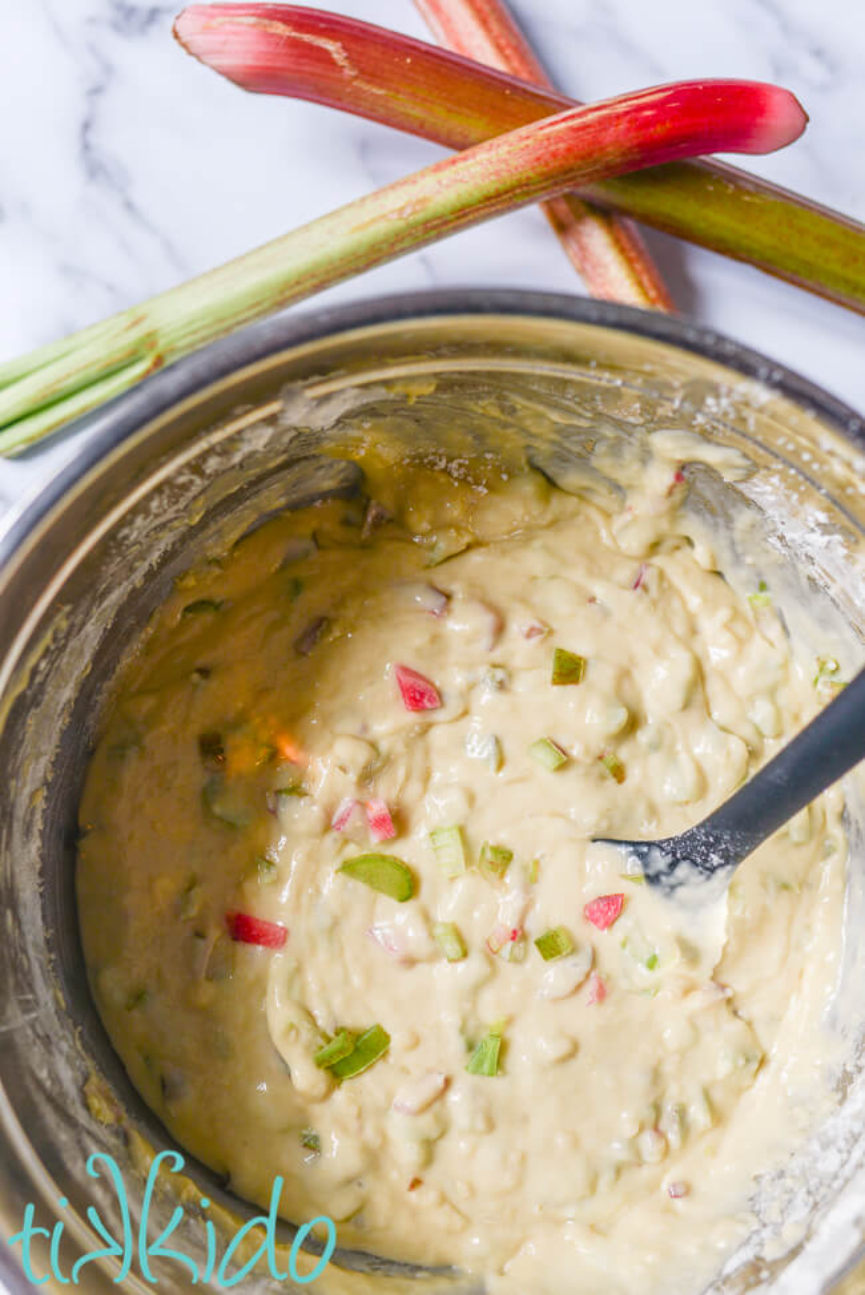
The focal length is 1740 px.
I need the actual distance from the green rhubarb piece @ (x=381, y=875) to the black spatula handle @ (x=787, y=779), not the on-screen one. Measure in cm.
Answer:
~12 centimetres
At what distance from the camera does the black spatula handle @ (x=787, y=779) appear? Measure in cm.
Answer:
~40 centimetres
How much distance separates the camera from the green rhubarb piece @ (x=381, y=875)? Measure in cm.
Answer:
~47 centimetres
How far is it from point (x=462, y=594) over to point (x=55, y=410)? Measure in cm.
Answer:
~12 centimetres
distance from camera to point (x=462, y=594)? Measure in cm.
Answer:
~47 centimetres
camera to point (x=55, y=410) distance pls
Measure in cm.
Answer:
~46 centimetres
